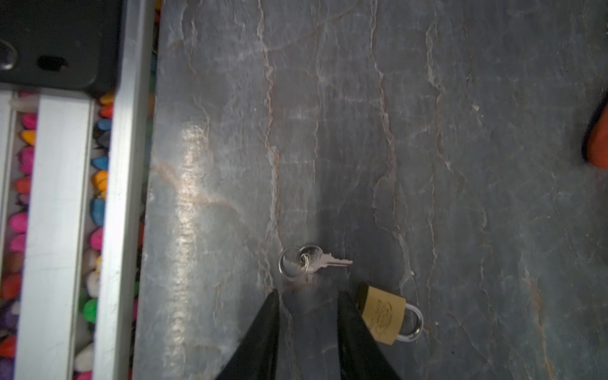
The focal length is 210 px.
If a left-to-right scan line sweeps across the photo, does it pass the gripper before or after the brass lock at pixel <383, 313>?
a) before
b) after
a
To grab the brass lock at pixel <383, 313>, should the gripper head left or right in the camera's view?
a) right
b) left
a
